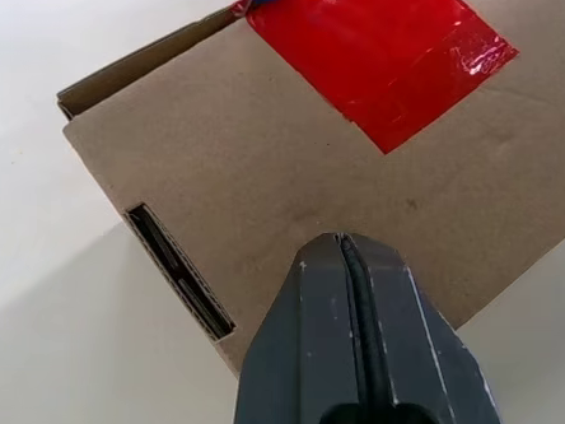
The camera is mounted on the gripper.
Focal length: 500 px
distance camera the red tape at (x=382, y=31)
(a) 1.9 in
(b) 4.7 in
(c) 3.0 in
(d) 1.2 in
b
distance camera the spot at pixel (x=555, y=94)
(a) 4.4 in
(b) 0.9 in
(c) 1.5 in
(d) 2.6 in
a
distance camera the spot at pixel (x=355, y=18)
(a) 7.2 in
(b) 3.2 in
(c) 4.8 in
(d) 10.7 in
c
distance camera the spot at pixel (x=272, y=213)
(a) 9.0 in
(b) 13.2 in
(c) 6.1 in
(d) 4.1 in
d
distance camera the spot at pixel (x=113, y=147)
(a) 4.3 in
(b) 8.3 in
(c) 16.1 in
a
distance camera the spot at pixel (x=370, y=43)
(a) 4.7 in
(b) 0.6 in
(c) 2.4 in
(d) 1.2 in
a
